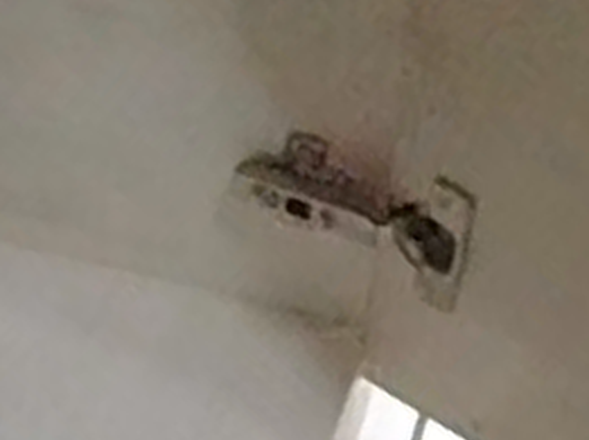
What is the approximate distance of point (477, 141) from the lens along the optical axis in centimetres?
60.2

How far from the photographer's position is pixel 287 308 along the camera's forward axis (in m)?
0.707

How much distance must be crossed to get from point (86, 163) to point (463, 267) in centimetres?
18.7

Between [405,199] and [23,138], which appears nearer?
[405,199]

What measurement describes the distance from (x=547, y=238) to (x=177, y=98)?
0.574 feet

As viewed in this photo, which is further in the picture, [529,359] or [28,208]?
[28,208]

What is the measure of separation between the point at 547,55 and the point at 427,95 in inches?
2.33

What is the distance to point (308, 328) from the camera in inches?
27.80

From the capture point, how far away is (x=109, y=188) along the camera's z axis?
709 mm

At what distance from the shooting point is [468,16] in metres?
0.571

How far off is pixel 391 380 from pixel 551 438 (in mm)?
85

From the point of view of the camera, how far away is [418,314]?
0.662 meters

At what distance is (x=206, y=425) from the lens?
0.664 meters

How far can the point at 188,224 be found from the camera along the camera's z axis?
2.311ft

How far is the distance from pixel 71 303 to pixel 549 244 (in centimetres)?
23.0

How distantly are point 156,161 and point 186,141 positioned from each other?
0.021 meters

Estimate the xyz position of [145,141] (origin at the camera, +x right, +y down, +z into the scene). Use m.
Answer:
(-0.067, -0.035, 0.684)

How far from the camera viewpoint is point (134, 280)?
2.372ft

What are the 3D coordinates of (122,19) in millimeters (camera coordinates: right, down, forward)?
(-73, -85, 647)

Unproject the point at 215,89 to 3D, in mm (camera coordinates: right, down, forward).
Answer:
(-34, -56, 656)
